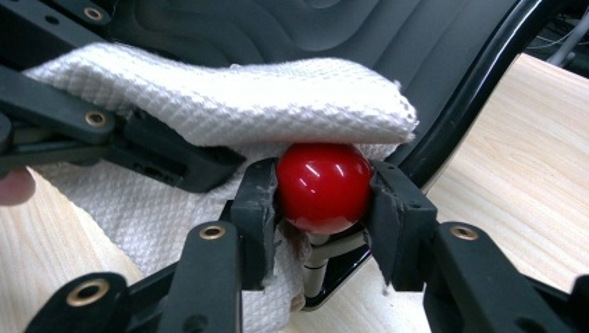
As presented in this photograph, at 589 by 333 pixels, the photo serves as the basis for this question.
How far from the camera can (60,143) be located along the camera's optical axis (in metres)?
0.081

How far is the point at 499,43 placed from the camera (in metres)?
0.110

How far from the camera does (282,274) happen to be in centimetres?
11.3

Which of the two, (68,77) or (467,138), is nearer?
(68,77)

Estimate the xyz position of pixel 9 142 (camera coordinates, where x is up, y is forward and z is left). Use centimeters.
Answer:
(0.6, 7.3, 6.9)

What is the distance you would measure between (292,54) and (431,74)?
0.076 meters

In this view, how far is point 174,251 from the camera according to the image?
0.119 m

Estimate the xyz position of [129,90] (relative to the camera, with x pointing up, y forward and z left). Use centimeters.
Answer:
(2.0, 8.0, 4.4)

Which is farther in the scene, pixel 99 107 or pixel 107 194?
pixel 107 194

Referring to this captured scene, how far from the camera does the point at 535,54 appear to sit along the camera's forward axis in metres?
1.403

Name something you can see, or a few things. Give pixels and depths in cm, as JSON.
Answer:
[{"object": "red knob", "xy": [322, 188], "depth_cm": 8.1}]

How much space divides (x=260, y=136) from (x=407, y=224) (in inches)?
1.94

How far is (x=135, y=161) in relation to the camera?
9.3 cm

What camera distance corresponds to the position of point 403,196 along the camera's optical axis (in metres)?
0.075

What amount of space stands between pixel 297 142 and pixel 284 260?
4.6 cm

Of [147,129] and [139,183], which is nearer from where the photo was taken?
[147,129]

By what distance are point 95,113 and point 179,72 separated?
26 millimetres

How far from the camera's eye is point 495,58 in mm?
110
